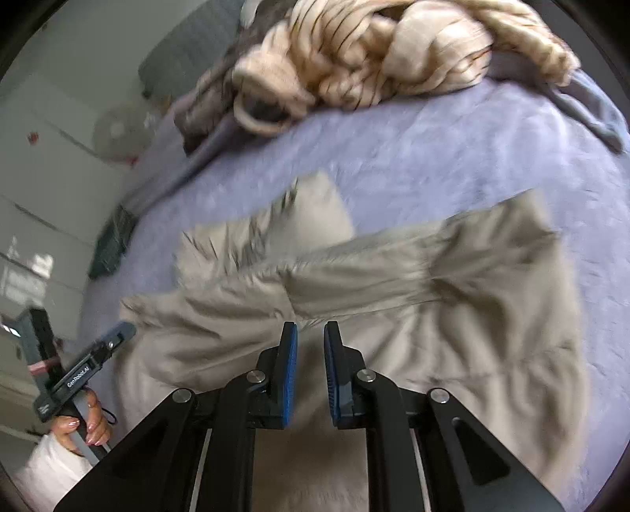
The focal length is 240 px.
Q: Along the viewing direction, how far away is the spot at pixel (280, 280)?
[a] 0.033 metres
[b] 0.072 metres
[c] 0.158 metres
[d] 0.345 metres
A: c
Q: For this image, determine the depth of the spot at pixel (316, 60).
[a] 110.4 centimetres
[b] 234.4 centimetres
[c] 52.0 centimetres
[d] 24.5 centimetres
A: d
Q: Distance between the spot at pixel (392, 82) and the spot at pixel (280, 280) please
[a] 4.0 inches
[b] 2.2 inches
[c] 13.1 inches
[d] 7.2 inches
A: c
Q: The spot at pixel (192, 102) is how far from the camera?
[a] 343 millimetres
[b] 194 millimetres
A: a
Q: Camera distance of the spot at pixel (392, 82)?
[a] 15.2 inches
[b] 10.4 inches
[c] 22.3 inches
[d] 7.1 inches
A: b
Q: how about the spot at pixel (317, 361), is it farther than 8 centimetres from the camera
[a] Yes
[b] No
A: a
